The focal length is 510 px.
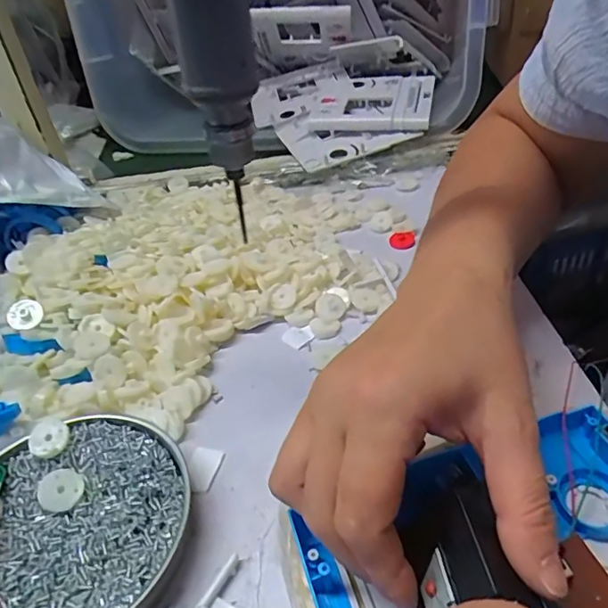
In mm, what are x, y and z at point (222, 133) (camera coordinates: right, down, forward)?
(-37, -78, 233)

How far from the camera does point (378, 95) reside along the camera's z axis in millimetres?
635

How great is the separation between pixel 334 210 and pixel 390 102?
0.201 meters

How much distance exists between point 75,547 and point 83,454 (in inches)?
2.10

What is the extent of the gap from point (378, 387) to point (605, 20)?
237mm

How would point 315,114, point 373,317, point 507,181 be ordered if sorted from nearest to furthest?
point 507,181 < point 373,317 < point 315,114

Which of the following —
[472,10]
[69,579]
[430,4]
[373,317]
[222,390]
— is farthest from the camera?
[430,4]

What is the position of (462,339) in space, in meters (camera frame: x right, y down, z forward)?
(0.060, 0.013, 0.193)

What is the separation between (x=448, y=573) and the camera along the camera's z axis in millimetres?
185

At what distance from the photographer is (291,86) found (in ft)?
2.399

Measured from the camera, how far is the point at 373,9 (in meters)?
0.657

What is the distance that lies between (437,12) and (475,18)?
20.6 centimetres

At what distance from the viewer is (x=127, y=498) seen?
0.944ft

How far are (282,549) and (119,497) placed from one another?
0.100m

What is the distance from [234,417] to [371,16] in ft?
1.870

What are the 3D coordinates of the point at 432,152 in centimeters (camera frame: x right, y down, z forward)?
(14.8, -17.4, 58.9)

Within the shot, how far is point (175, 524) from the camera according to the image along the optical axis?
10.89 inches

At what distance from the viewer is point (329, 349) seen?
1.223 feet

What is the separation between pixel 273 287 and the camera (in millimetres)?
410

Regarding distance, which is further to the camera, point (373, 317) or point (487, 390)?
point (373, 317)

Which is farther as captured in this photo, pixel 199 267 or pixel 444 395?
pixel 199 267

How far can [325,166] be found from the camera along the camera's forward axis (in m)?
0.583

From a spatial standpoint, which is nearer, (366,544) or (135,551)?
(366,544)
